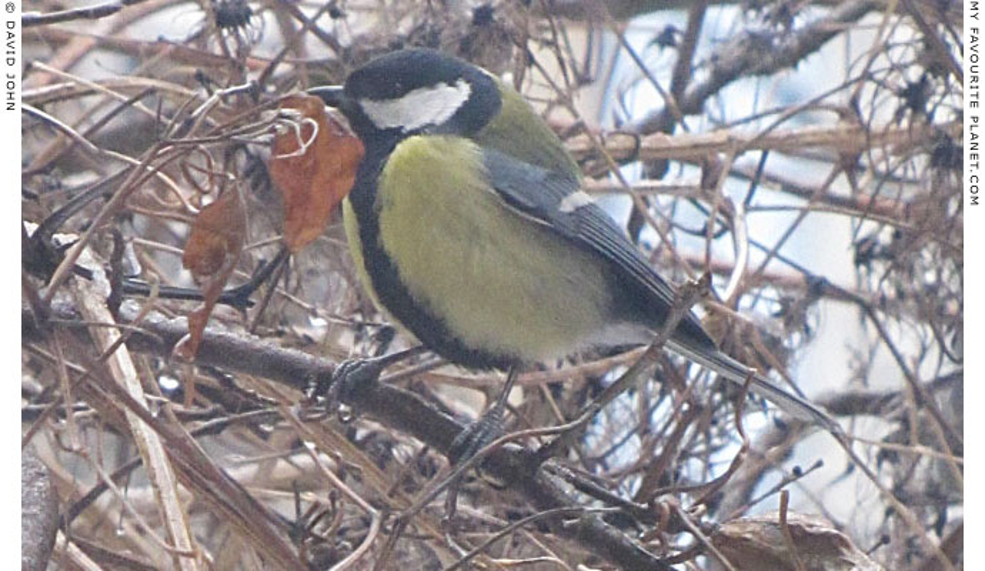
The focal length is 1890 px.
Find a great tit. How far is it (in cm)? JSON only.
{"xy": [494, 229], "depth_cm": 43.1}
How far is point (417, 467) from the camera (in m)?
0.449
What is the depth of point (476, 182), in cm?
43.5
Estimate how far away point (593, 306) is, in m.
0.449
